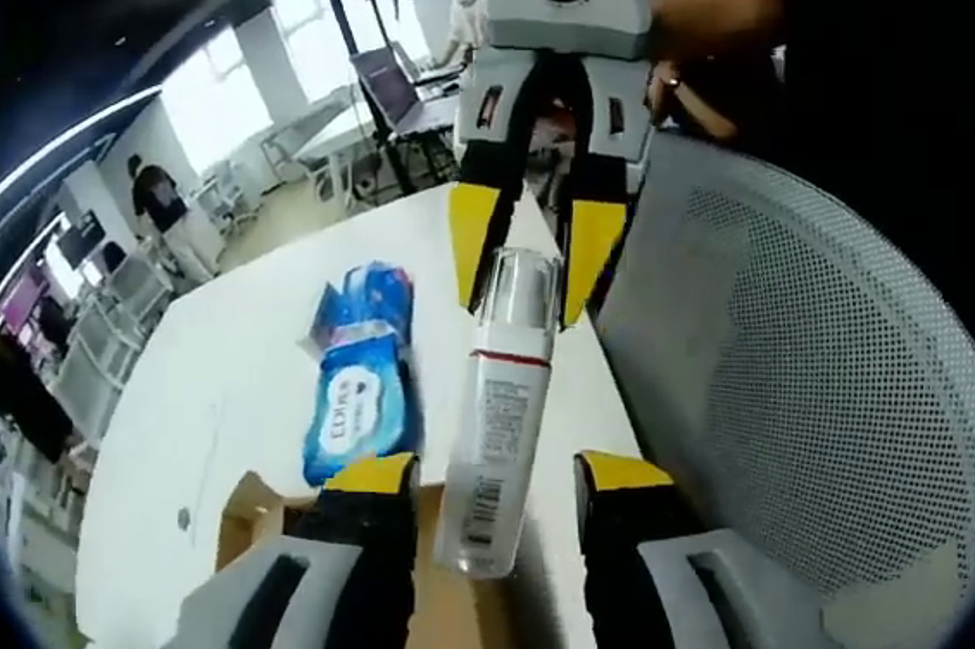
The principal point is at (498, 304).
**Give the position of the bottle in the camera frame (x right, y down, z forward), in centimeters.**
(-0.3, 5.5, 10.4)

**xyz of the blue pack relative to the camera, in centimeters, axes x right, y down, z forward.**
(-13.4, 11.7, 34.0)

